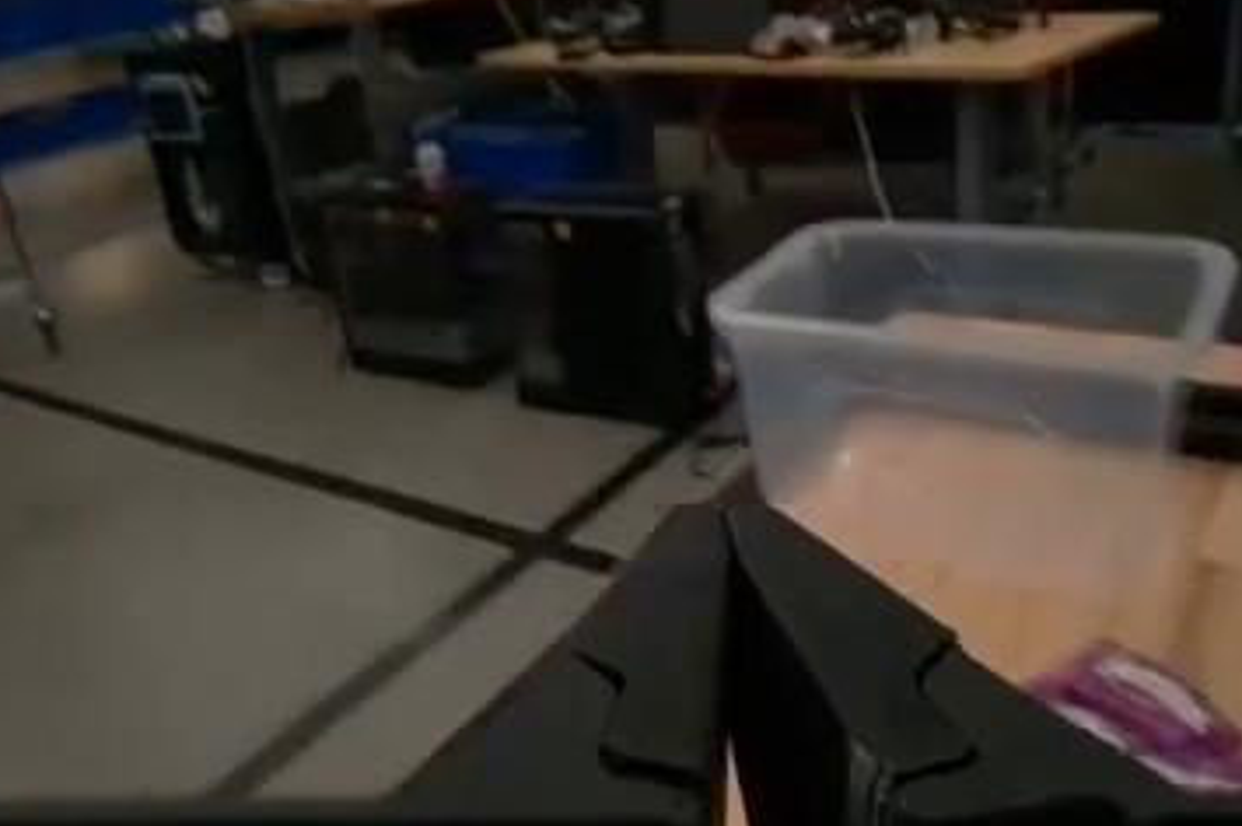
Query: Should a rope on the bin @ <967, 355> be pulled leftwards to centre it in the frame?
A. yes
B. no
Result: A. yes
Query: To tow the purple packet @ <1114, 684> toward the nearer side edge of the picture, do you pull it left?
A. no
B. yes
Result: A. no
